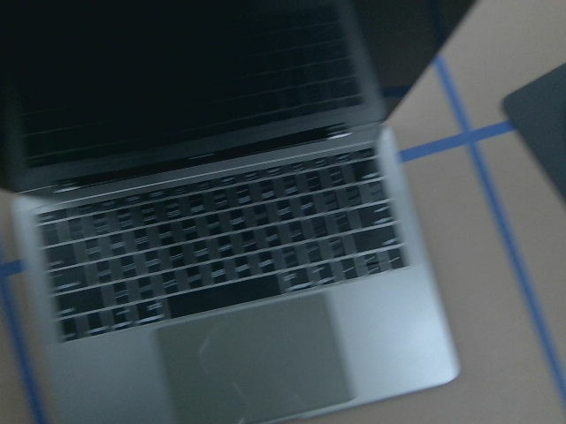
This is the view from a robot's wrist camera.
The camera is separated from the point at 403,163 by 34.2 cm.
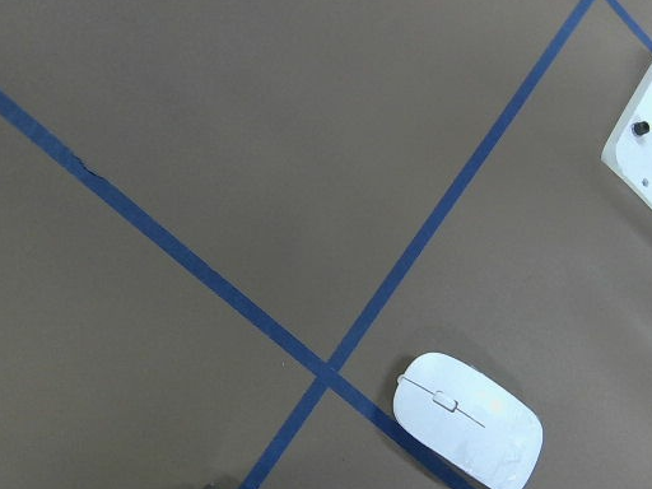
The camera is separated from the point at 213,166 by 35.0 cm.
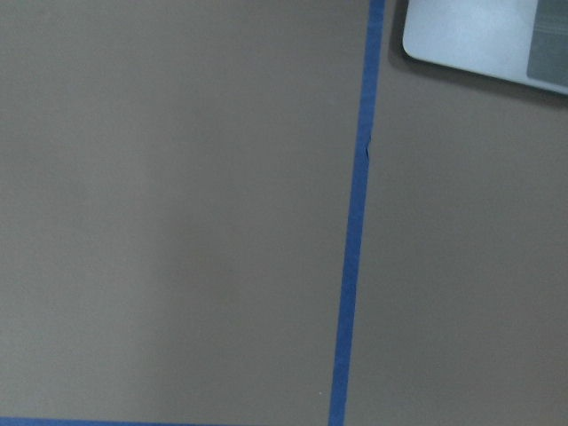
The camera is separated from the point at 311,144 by 25.6 cm.
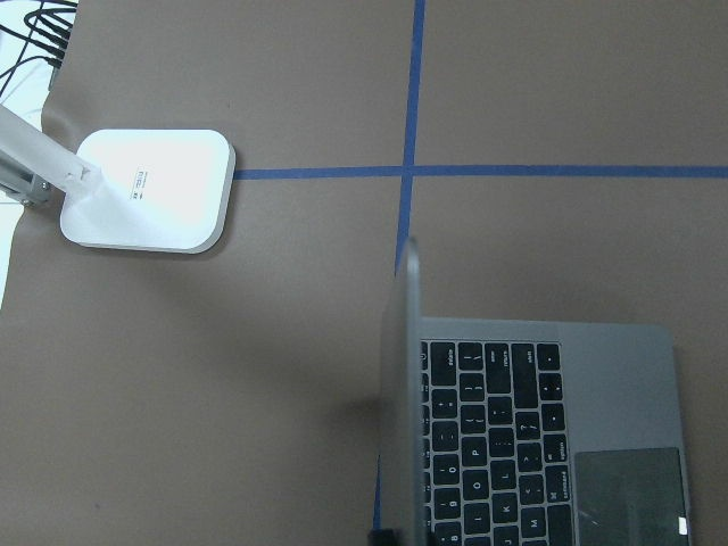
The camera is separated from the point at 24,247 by 54.3 cm.
